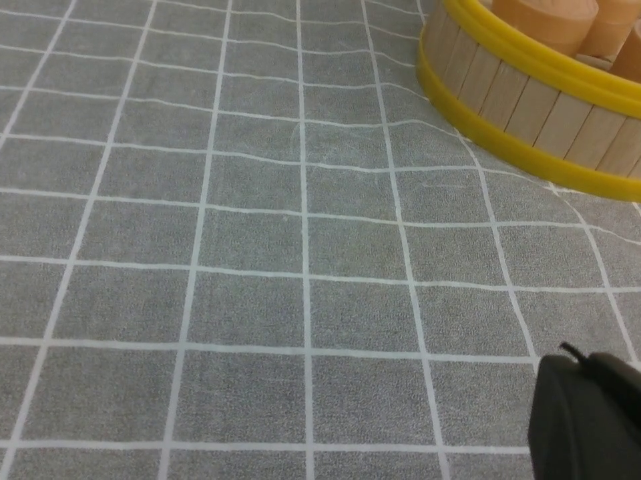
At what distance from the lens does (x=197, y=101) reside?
0.338 metres

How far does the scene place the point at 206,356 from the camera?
0.226 m

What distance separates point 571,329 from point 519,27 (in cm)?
18.2

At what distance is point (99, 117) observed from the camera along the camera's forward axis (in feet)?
1.032

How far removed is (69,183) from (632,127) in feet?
0.908

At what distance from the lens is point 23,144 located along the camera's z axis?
0.292 meters

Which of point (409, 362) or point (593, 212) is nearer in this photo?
point (409, 362)

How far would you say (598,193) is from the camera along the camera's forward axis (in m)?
0.335

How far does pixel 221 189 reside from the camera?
29.2 centimetres

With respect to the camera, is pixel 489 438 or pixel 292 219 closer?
pixel 489 438

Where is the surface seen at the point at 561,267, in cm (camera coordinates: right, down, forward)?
(11.7, 1.3, 29.0)

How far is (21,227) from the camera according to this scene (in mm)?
257

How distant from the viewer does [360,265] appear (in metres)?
0.271

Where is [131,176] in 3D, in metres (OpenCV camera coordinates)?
(-0.089, -0.030, 0.288)

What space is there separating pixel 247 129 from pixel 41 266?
0.427 feet

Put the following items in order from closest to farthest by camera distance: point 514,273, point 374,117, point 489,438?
point 489,438
point 514,273
point 374,117

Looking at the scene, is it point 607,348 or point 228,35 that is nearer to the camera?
point 607,348

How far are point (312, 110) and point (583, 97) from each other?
145 millimetres

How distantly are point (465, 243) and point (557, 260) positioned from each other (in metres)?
0.046

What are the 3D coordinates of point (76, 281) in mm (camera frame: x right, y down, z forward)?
(-96, 16, 242)

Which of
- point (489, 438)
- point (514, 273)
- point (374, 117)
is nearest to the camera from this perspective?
point (489, 438)

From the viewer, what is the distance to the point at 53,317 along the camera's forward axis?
0.229 meters

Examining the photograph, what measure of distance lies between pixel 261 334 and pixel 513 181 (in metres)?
0.174
